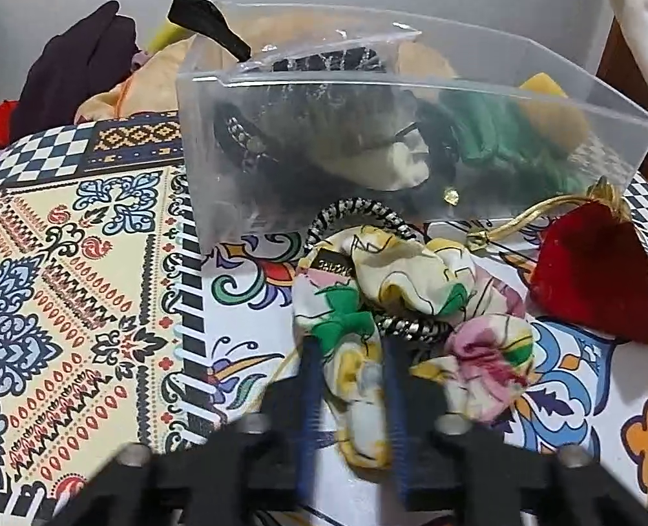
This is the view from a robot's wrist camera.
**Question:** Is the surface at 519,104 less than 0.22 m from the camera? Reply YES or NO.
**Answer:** YES

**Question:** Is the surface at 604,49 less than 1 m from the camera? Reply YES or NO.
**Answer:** NO

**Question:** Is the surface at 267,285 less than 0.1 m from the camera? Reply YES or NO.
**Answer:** NO

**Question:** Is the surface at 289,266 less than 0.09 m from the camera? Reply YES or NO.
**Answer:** NO

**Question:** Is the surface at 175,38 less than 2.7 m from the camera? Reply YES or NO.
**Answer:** YES

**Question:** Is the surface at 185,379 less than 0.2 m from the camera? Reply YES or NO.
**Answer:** YES

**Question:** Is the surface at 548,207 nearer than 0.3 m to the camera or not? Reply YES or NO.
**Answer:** YES

